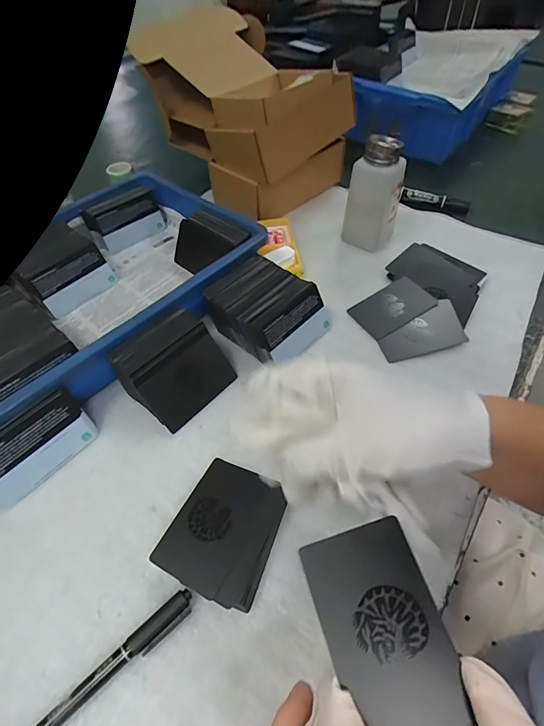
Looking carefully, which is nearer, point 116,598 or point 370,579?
point 370,579

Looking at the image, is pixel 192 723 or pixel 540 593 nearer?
pixel 192 723

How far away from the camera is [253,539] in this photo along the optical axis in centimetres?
28.1

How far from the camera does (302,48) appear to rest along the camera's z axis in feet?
2.270

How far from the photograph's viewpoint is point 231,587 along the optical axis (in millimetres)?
263

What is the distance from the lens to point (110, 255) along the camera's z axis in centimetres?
51.0

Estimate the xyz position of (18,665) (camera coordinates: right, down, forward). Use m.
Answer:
(-0.163, 0.195, 0.257)

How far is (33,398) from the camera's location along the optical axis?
318 mm

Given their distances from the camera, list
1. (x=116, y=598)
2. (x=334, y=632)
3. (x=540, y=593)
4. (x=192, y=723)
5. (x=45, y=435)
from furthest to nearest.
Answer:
(x=540, y=593) → (x=45, y=435) → (x=116, y=598) → (x=192, y=723) → (x=334, y=632)

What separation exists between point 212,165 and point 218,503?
0.436 meters

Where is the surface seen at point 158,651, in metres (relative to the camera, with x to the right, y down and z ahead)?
(-0.073, 0.185, 0.258)

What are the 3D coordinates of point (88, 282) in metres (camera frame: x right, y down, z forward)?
(-0.214, -0.094, 0.459)

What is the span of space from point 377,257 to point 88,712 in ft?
1.625

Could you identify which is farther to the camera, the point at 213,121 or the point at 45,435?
the point at 213,121

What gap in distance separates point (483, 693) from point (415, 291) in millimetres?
362

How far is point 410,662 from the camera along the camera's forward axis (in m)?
0.179

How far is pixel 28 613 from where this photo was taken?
10.81 inches

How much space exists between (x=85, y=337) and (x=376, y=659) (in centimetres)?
38.9

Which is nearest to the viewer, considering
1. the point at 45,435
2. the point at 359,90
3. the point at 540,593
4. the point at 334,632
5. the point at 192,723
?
the point at 334,632

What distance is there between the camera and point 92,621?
0.271 meters

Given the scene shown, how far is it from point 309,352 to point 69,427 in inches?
9.26

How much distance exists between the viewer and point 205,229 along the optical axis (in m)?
0.451

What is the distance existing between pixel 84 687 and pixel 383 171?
1.663 ft
